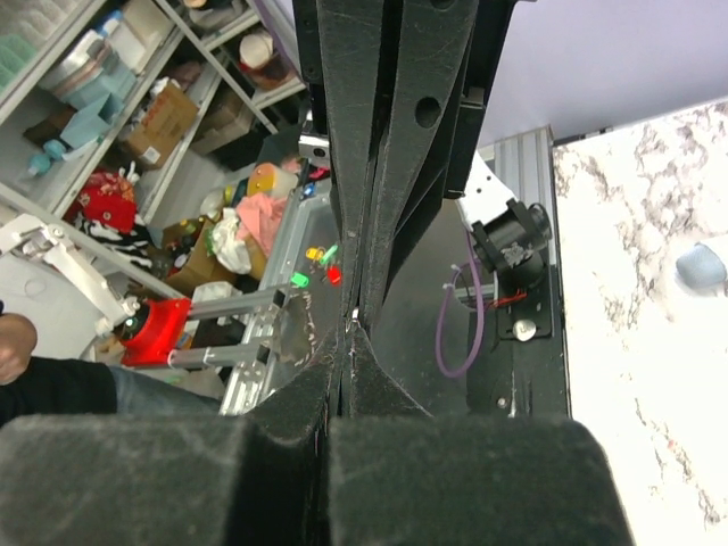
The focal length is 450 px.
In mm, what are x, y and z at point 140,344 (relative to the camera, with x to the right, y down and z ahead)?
(-480, 145, 940)

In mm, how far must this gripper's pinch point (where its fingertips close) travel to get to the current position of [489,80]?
110

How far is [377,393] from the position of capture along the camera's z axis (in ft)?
0.290

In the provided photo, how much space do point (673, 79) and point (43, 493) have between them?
0.840m

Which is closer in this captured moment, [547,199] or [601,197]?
[601,197]

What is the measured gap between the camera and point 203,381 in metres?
1.587

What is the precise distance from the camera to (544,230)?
528 millimetres

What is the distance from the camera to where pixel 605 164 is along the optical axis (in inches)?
26.23

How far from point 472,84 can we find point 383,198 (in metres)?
0.063

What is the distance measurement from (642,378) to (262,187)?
6.798 ft

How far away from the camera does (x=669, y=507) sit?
1.397ft

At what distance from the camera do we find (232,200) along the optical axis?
2.514 m

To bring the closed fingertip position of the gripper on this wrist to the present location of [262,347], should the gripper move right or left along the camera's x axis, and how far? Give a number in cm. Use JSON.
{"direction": "left", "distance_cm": 18.7}

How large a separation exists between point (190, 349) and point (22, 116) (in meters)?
1.833

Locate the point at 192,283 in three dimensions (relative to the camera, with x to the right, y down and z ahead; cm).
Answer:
(-83.4, 4.0, 213.3)

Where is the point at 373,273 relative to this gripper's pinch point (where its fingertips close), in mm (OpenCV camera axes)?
(8, -20, 5)

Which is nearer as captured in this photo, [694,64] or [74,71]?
[694,64]

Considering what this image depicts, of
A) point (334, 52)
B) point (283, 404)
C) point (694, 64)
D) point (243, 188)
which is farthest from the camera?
point (243, 188)

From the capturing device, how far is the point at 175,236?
229.8cm

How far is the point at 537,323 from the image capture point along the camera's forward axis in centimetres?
58.5

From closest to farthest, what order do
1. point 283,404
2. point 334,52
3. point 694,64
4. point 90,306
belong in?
1. point 283,404
2. point 334,52
3. point 694,64
4. point 90,306

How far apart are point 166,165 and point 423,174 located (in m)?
2.292

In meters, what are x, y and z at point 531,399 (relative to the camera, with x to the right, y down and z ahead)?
(0.202, 0.152, 0.545)

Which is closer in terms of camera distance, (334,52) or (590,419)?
(334,52)

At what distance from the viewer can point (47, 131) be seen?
6.452 feet

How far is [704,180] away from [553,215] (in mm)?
188

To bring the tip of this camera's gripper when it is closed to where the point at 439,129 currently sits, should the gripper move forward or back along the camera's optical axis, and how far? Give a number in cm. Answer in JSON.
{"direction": "forward", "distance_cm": 1.9}
